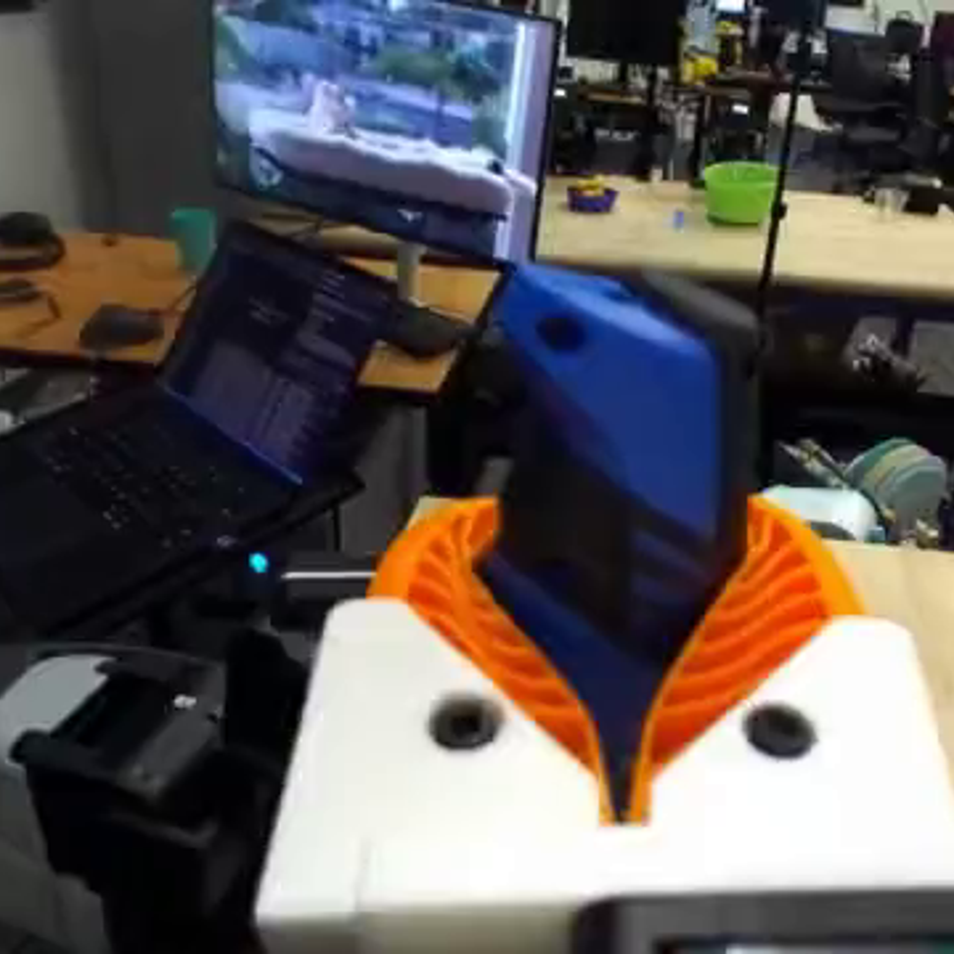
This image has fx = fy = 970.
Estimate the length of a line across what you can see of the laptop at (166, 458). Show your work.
Physical size ~ 42.0 cm
Edges: (2, 592), (385, 281)
Size in pixels = sqrt((385 - 2)**2 + (592 - 281)**2) = 493 px
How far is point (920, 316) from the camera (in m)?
2.31
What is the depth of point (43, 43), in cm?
305.5
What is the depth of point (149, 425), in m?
1.00
